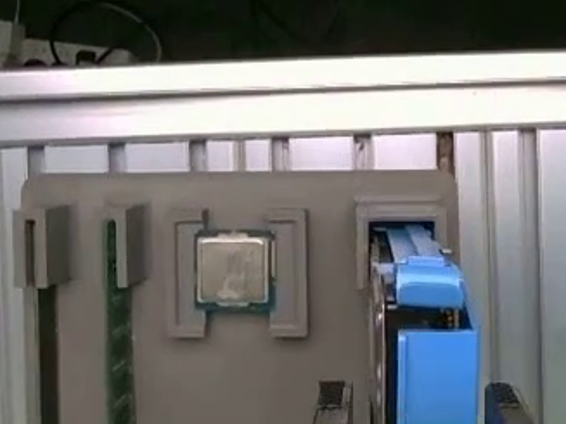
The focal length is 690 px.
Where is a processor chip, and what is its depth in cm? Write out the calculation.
Pixel: (232, 258)
Endpoints: (234, 232), (234, 307)
Size in the image = 307 - 232 = 75 px
Real size ≈ 3.4 cm
Distance = focal length * real size / size in the image = 690 * 3.4 / 75 = 31.3 cm
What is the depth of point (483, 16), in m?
1.17
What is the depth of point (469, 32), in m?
1.17
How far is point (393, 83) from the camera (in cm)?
33.2
